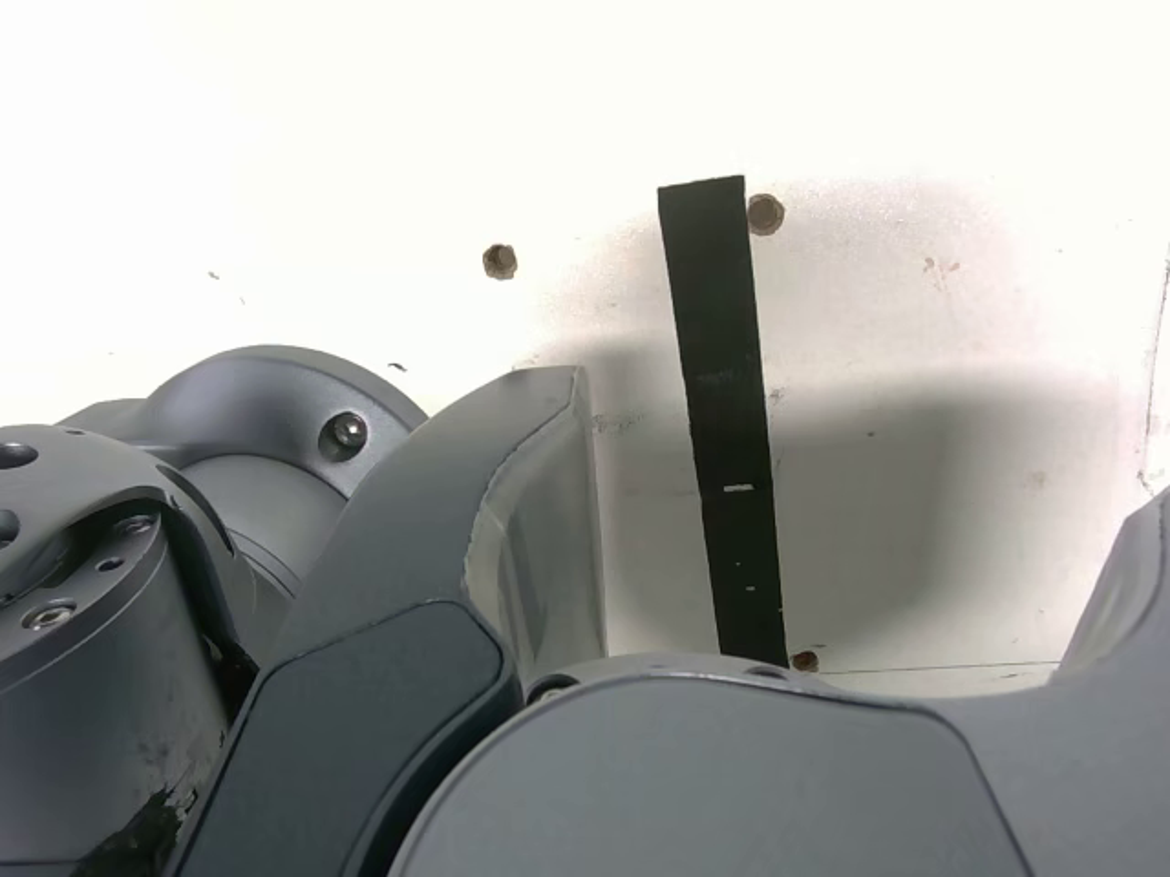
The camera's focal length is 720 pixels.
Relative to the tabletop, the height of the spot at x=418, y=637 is 0.122 meters.
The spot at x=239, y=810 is 0.139 meters above the tabletop.
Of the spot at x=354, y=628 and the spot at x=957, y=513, the spot at x=354, y=628 is higher.
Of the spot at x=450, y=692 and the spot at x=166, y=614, the spot at x=166, y=614 is lower.
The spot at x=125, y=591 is 0.098 meters above the tabletop.
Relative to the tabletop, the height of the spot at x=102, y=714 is 0.107 meters.
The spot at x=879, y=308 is 0.000 meters above the tabletop.
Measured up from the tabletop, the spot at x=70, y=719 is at 0.110 meters.
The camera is 0.176 meters above the tabletop.
